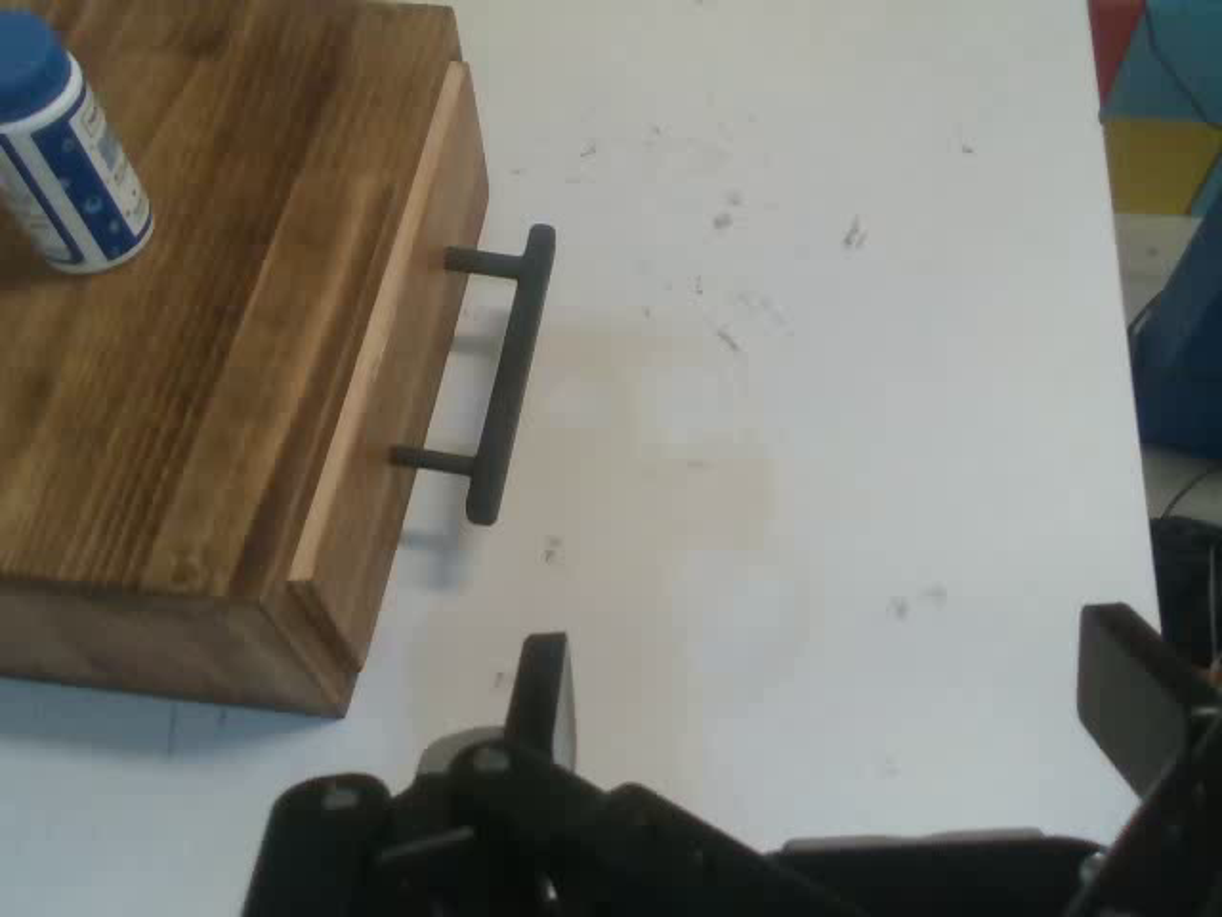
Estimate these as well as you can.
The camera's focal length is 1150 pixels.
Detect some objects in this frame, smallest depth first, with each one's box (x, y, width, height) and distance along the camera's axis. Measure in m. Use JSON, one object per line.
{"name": "wooden drawer box", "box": [0, 0, 487, 714], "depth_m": 0.465}
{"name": "blue and white bottle", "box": [0, 11, 153, 262], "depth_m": 0.476}

